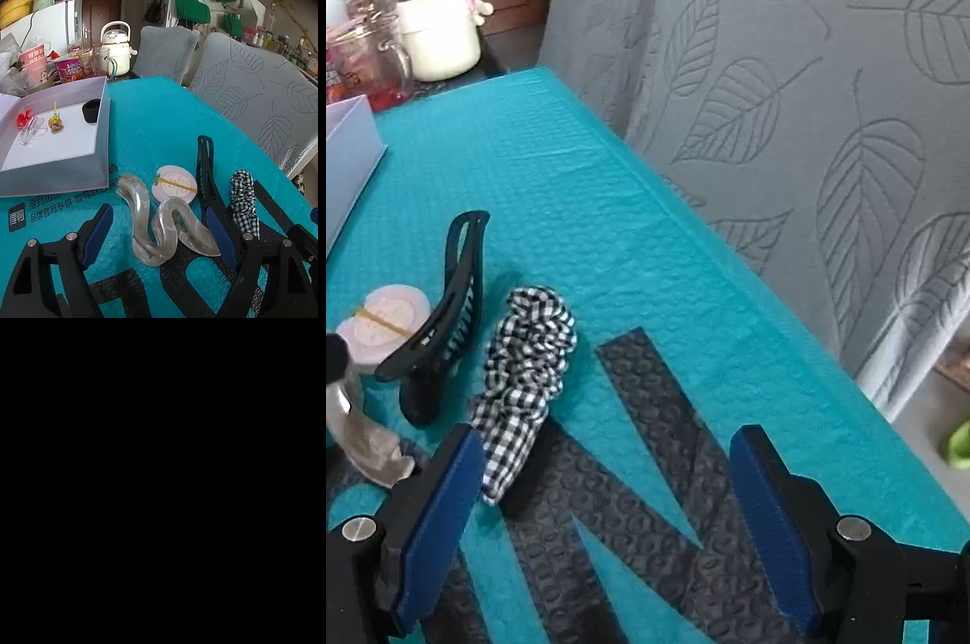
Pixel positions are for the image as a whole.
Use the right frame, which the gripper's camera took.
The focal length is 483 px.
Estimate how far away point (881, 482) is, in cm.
14.4
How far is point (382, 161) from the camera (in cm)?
38.1
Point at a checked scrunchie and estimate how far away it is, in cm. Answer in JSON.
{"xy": [523, 373], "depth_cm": 18.7}
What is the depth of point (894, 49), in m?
0.26
